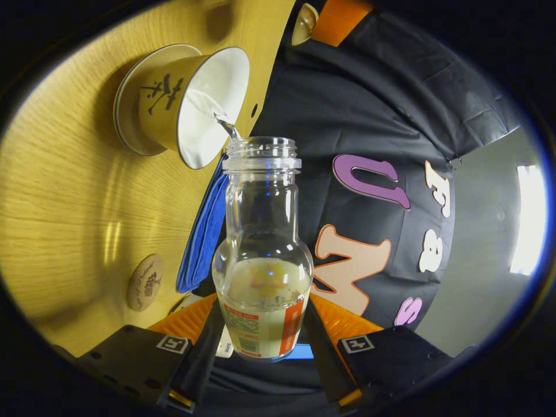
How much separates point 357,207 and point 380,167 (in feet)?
0.693

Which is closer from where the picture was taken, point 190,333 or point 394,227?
point 190,333

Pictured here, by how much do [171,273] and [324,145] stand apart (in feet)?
2.024

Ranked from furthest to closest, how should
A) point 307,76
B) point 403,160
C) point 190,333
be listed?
point 403,160
point 307,76
point 190,333

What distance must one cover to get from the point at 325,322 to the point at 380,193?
2.045 ft

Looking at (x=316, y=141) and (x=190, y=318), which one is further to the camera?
(x=316, y=141)

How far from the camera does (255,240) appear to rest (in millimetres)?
81

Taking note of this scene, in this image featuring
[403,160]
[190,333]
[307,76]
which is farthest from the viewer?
[403,160]

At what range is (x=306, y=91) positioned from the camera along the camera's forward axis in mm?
509

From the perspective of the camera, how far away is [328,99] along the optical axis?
51.2 cm

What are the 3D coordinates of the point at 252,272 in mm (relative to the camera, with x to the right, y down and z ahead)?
(-11, 32, 77)

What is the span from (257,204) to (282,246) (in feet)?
0.079

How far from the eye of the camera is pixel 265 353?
8.9cm

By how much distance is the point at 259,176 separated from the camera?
0.076 meters

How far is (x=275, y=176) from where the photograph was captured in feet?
0.252

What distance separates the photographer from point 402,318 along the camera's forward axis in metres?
0.548

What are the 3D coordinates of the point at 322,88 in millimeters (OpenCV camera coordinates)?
(160, -462, 491)

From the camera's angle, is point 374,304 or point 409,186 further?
point 409,186

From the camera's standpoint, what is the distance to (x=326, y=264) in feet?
1.706

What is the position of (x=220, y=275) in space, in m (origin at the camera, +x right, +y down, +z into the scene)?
(-0.028, 0.038, 0.083)

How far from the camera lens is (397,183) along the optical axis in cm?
62.1

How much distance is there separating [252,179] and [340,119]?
0.620 meters
